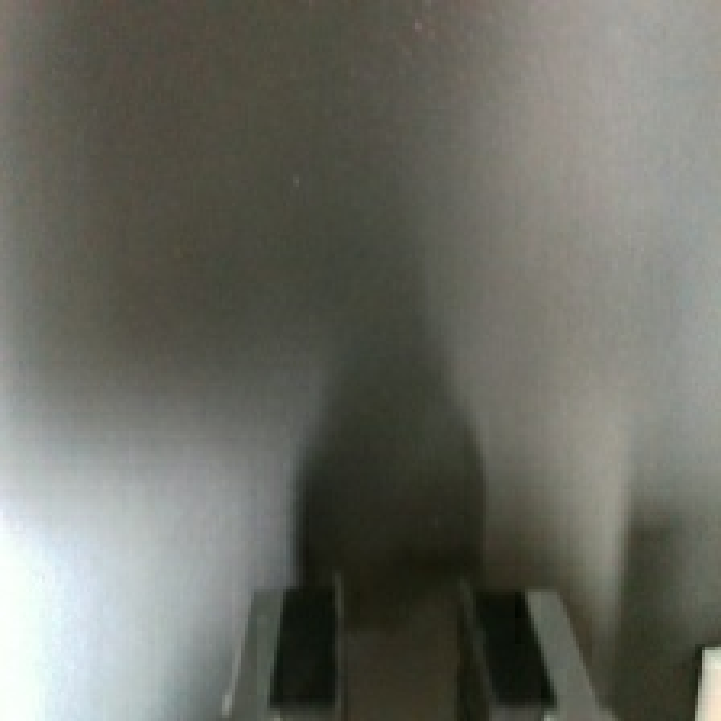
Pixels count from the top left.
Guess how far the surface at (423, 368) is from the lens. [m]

0.082

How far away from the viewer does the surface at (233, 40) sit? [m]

0.070

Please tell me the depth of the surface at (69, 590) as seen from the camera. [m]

0.084

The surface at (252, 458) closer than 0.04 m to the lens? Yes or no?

No.

